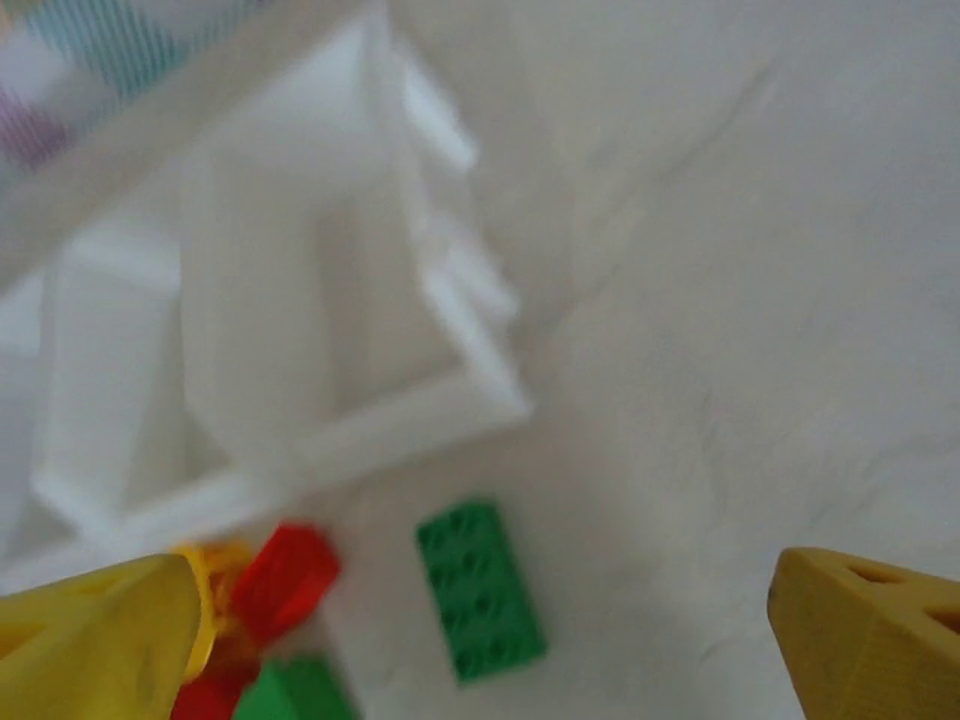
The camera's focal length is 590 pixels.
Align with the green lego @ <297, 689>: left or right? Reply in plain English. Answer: The lateral correction needed for the green lego @ <297, 689> is to the left.
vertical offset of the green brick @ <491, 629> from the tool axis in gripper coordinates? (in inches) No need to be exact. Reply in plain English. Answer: The TCP, moving up or down in the tool frame to center on the green brick @ <491, 629>, needs to go 4 inches down.
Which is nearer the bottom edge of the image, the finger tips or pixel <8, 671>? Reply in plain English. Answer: Pixel <8, 671> is closer to the bottom edge than the finger tips.
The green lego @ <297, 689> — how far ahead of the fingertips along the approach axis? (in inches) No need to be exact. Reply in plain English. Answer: In the pointing direction, the distance still to close between the jaws and the green lego @ <297, 689> is 4 inches.
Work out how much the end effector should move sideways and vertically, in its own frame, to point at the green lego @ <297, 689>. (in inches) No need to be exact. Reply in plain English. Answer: To line the gripper up with the green lego @ <297, 689> in its own frame, it should move 3 inches left and 6 inches down.
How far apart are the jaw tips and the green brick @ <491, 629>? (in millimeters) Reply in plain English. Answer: From the end effector fingertips to the green brick @ <491, 629> it is 142 millimeters.
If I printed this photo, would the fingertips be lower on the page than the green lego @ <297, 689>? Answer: No.
